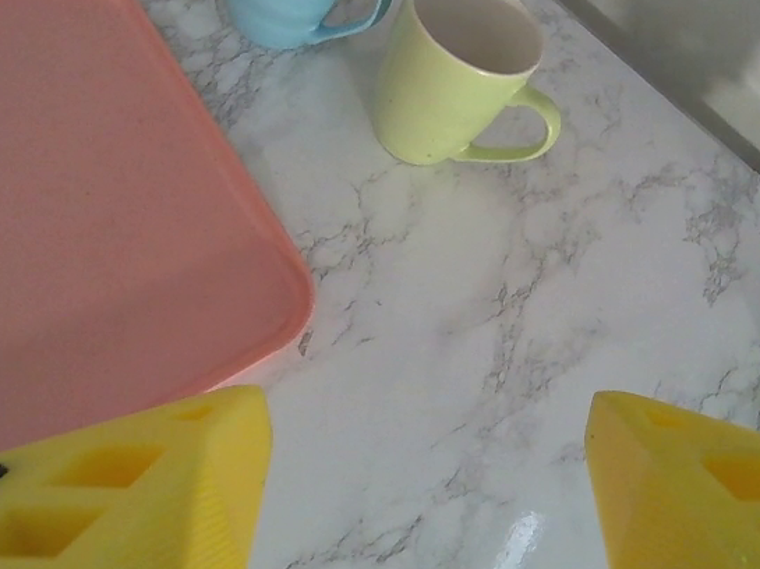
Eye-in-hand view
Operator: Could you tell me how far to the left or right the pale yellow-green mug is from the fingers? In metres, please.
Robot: Right by 0.007 m
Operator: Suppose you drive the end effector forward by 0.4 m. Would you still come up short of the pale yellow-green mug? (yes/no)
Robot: No
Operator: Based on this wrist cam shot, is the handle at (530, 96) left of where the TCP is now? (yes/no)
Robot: No
